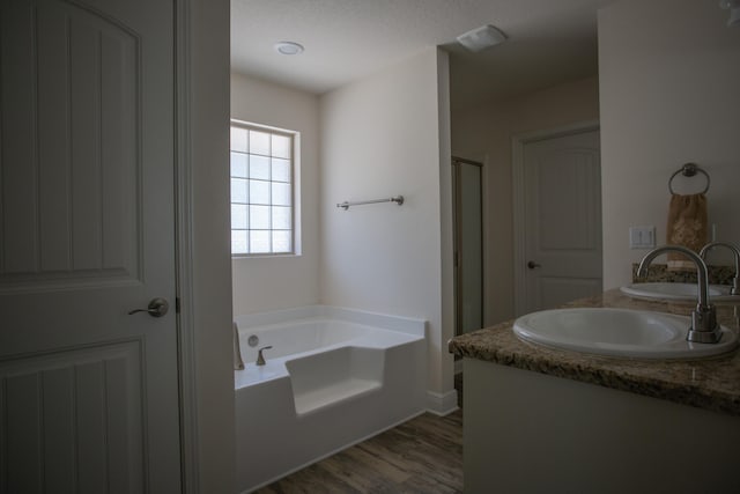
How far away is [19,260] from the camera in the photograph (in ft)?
3.81

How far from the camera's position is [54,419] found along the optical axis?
1.21 metres

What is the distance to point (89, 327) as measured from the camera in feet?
4.12

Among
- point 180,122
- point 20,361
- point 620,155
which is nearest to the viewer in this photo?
point 20,361

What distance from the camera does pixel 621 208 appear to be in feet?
6.98

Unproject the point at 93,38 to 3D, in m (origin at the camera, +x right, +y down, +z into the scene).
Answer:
(-0.87, -0.66, 1.28)

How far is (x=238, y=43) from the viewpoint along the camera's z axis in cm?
253

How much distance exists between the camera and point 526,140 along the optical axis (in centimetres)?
357

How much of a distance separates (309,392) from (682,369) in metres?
1.95

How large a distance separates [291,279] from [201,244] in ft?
6.06

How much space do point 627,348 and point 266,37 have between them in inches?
97.9

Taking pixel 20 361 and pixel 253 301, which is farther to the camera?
pixel 253 301

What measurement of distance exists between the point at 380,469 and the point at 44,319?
1572mm

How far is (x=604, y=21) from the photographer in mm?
2178

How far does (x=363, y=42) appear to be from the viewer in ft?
8.35

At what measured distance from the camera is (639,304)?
1446 mm

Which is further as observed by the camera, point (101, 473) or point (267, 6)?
point (267, 6)

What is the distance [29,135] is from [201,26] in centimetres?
71

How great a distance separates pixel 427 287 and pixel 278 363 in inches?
43.0

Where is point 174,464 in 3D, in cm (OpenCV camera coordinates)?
(-69, 77, 144)

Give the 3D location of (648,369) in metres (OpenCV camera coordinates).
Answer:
(0.51, 0.23, 0.75)

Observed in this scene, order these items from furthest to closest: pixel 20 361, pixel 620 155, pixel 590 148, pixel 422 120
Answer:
pixel 590 148, pixel 422 120, pixel 620 155, pixel 20 361

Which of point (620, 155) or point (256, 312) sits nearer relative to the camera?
point (620, 155)
